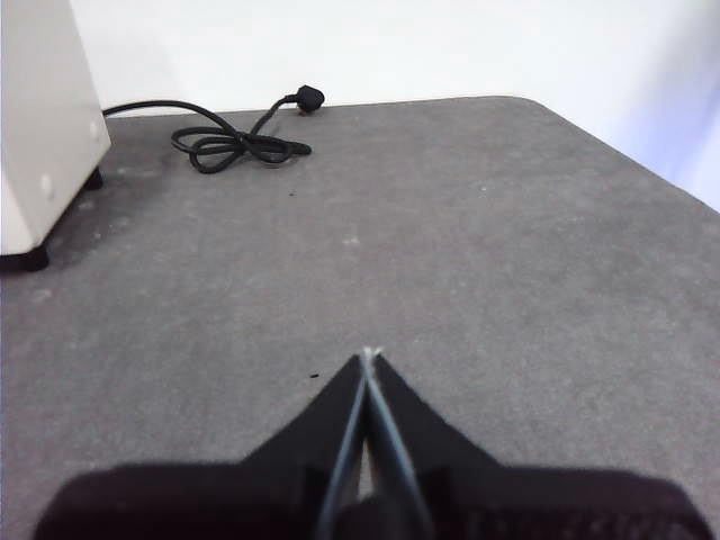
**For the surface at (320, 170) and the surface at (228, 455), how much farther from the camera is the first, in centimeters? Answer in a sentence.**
Measured from the camera, the surface at (320, 170) sits behind the surface at (228, 455) by 29.1 cm.

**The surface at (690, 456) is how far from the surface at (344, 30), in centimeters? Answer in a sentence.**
Taking depth into account, the surface at (344, 30) and the surface at (690, 456) are 62.7 cm apart.

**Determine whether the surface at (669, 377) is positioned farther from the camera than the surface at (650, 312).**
no

